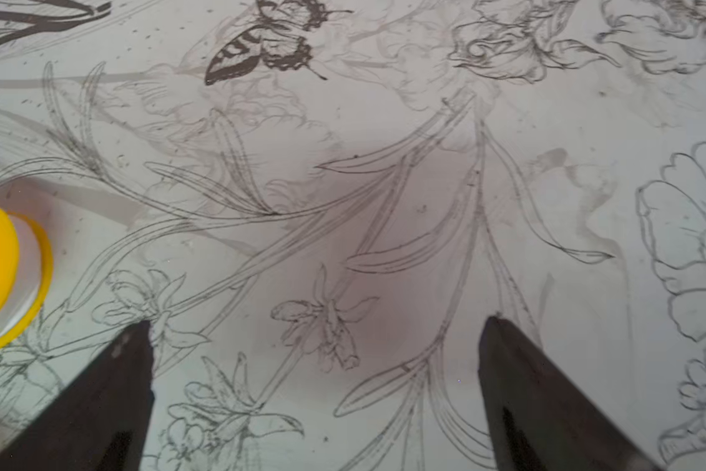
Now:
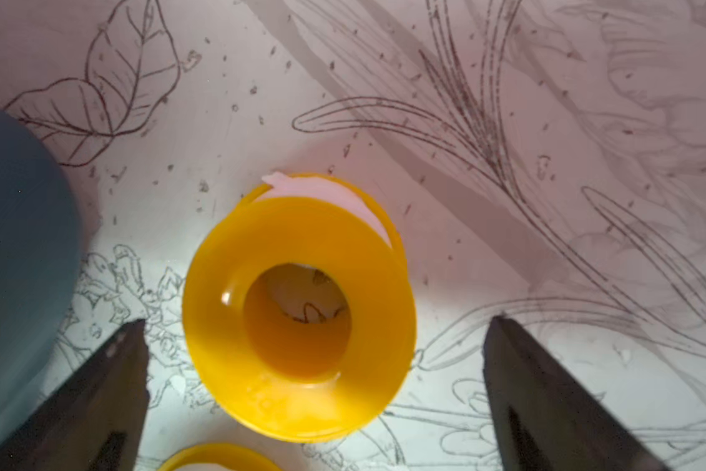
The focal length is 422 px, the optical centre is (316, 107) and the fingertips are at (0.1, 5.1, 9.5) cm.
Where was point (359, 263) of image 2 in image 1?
out of view
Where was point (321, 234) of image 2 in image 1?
out of view
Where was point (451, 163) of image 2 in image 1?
[71, 178]
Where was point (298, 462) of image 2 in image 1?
out of view
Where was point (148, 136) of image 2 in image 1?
out of view
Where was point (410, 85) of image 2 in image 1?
[43, 148]
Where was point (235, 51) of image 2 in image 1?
out of view
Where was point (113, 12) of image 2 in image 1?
out of view
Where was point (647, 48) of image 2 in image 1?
[158, 91]
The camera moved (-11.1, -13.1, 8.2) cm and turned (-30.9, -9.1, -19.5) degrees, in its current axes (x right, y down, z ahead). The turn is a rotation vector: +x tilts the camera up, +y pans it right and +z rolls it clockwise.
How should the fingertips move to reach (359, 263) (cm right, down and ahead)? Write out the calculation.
Match in image 1: out of view, so can't triangulate
Depth by eye ≈ 9.9 cm
Right of the camera ≈ 1.0 cm
Down from the camera ≈ 3.4 cm
From the fingertips = (right, down, depth) - fingertips = (1.0, 3.4, 9.9) - (0.1, 5.1, 9.5) = (0.9, -1.7, 0.4) cm
Would the fingertips close on that exact spot? maybe
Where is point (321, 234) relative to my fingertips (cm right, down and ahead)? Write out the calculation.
Match in image 1: out of view, so can't triangulate
Depth by eye ≈ 9.9 cm
Right of the camera ≈ 0.1 cm
Down from the camera ≈ 2.8 cm
From the fingertips = (right, down, depth) - fingertips = (0.1, 2.8, 9.9) - (0.1, 5.1, 9.5) = (0.0, -2.3, 0.4) cm
Would the fingertips close on that exact spot? no
